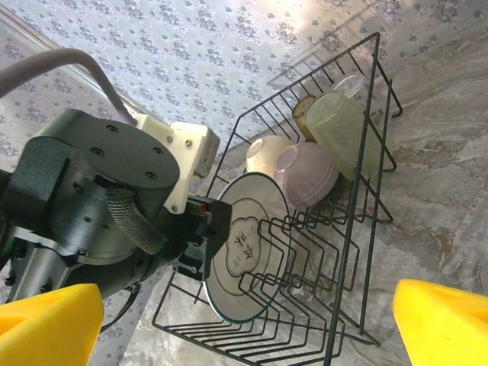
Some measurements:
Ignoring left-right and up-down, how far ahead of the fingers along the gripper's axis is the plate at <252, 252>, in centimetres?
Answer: 26.8
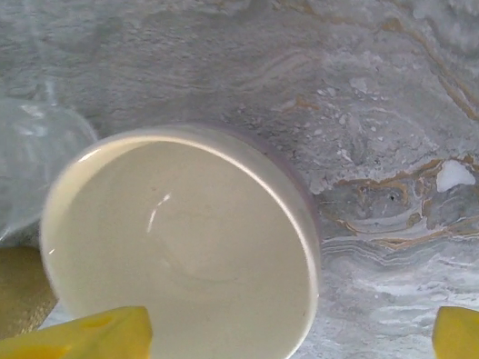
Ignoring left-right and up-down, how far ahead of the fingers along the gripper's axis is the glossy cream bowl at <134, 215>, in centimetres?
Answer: 8.7
